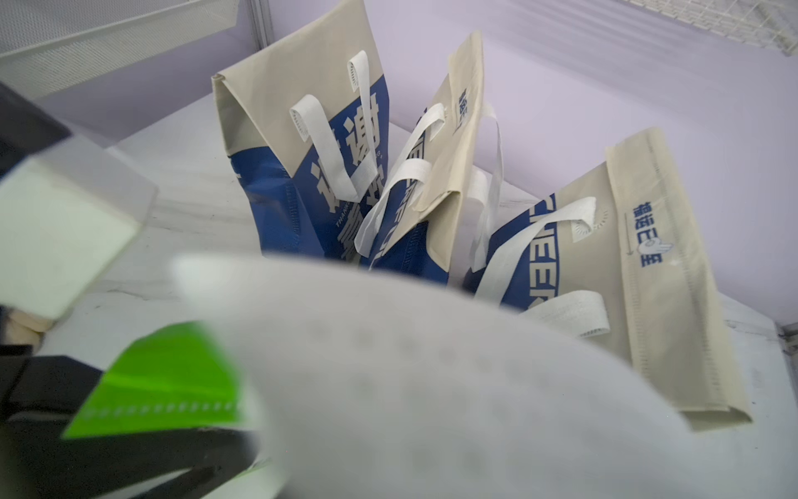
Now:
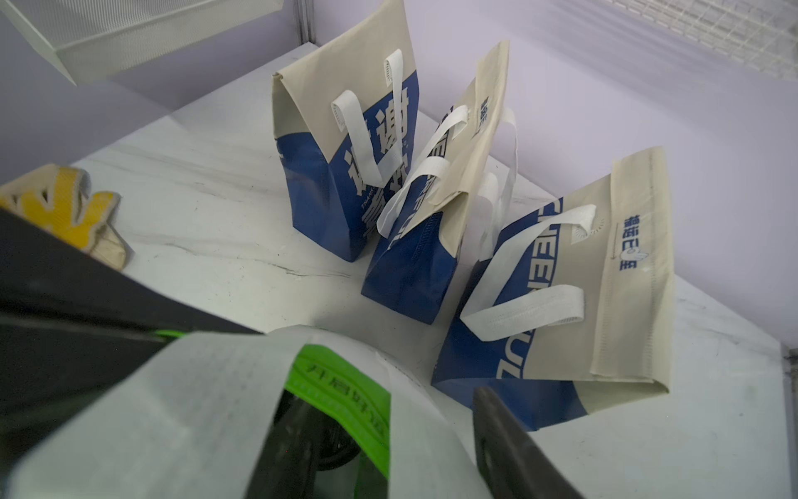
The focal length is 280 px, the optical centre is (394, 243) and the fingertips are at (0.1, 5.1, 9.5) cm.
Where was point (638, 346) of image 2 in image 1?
[694, 361]
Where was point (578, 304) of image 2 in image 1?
[600, 312]
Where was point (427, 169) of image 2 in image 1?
[407, 173]
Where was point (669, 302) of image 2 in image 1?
[715, 299]
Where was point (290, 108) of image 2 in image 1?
[241, 118]
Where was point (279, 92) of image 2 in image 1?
[224, 98]
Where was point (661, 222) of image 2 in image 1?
[678, 207]
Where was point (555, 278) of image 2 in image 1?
[561, 283]
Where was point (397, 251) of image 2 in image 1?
[381, 270]
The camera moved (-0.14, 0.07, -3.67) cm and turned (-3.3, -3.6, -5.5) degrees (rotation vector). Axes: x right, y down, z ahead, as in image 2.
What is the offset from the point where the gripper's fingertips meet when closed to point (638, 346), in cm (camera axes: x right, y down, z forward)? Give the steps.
Same point in image 1: (694, 361)
Lens distortion: small
Corrected for the turn = (694, 361) rotated by (3.3, 3.6, 5.5) degrees = (713, 380)
Disparity in x = 713 − 638 = 75 px
Pixels from centre = 713 − 394 = 319 px
Depth = (focal length × move right − pixels from centre × move ahead) ÷ disparity = (280 × (-0.14) − 319 × (-3.67)) ÷ 75 = (-39.2 − (-1170.73)) ÷ 75 = 1131.53 ÷ 75 = 15.1 cm
Right of the camera ≈ 13.2 cm
Down from the camera ≈ 5.2 cm
Offset = (right, down, depth) − fingertips = (13.2, 5.2, 15.1) − (0.1, 5.1, 9.5) = (13.1, 0.1, 5.6) cm
Would the fingertips close on that exact spot? no
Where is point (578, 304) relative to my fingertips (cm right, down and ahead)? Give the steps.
Same point in image 1: (600, 312)
Lens distortion: small
Corrected for the turn = (600, 312) rotated by (3.3, 3.6, 5.5) degrees = (618, 319)
Disparity in x = 618 − 578 = 40 px
Pixels from centre = 618 − 394 = 224 px
Depth = (focal length × move right − pixels from centre × move ahead) ÷ disparity = (280 × (-0.14) − 224 × (-3.67)) ÷ 40 = (-39.2 − (-822.08)) ÷ 40 = 782.88 ÷ 40 = 19.6 cm
Right of the camera ≈ 13.0 cm
Down from the camera ≈ 4.0 cm
Offset = (right, down, depth) − fingertips = (13.0, 4.0, 19.6) − (0.1, 5.1, 9.5) = (12.9, -1.1, 10.1) cm
Would the fingertips close on that exact spot? no
